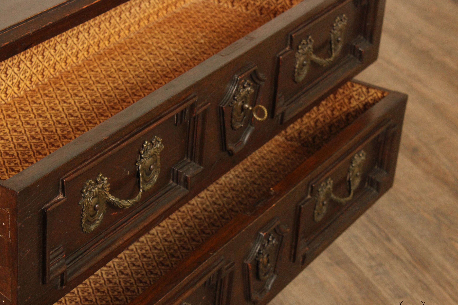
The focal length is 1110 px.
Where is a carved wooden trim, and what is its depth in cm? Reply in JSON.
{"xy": [360, 195], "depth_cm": 211.3}
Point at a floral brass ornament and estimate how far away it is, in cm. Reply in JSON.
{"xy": [103, 187], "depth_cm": 147.5}
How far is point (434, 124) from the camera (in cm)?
259.2
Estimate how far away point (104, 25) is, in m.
2.00
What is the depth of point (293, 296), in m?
2.03
